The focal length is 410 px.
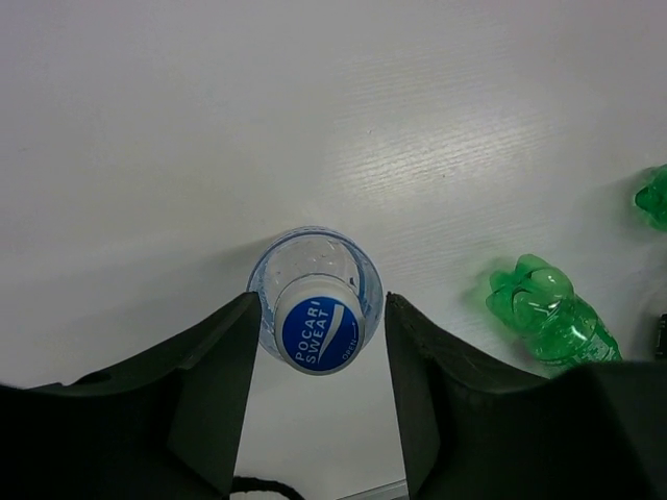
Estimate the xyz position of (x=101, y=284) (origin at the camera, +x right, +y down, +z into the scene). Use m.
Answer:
(-0.185, 0.027, 0.318)

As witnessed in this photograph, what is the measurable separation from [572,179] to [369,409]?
0.265 meters

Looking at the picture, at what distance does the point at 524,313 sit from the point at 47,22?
414 mm

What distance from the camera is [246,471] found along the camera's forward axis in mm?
343

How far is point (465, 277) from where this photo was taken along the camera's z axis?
1.143ft

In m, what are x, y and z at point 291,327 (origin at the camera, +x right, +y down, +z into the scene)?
(-0.014, 0.023, 0.123)

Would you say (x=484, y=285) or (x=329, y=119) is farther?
(x=484, y=285)

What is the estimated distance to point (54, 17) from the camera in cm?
30.0

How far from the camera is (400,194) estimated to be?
337 mm

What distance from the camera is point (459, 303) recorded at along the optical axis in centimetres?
35.0

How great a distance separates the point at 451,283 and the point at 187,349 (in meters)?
0.288

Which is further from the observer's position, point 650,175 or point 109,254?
point 650,175

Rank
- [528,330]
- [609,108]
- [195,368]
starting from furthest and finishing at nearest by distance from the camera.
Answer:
[609,108] > [528,330] > [195,368]

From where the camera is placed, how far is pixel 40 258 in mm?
312

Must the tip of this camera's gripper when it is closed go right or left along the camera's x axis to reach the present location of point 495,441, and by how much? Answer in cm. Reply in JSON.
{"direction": "right", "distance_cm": 2.7}

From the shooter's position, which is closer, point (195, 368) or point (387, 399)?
point (195, 368)

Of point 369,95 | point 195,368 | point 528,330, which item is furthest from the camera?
point 369,95

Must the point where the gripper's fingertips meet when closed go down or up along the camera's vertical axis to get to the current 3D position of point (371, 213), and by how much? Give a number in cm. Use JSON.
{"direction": "up", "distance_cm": 4.9}

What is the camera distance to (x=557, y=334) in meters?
0.305

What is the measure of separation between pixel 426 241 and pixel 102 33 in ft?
0.977

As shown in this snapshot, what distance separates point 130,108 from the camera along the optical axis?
12.21 inches

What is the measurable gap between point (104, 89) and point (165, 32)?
0.063 m

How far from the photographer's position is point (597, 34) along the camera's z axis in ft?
1.125

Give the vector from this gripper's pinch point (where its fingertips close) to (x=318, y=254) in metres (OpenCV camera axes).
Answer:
(-0.001, -0.017, 0.008)

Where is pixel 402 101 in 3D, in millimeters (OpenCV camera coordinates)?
(53, -121, 331)

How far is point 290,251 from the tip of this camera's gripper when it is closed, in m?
0.024
